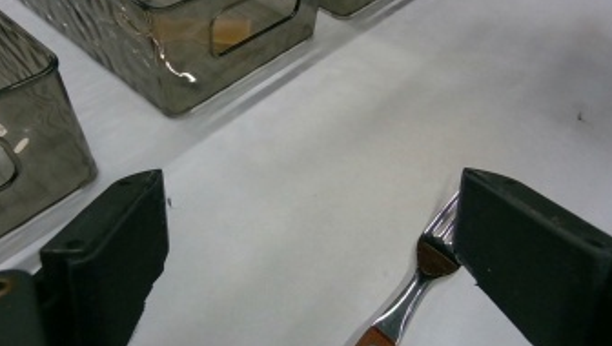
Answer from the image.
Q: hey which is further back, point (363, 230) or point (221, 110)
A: Point (221, 110)
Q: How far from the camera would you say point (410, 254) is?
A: 212 millimetres
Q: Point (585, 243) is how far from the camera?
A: 68 millimetres
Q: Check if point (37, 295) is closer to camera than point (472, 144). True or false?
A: True
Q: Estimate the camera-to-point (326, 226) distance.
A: 215 millimetres
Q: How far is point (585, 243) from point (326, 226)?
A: 152 millimetres
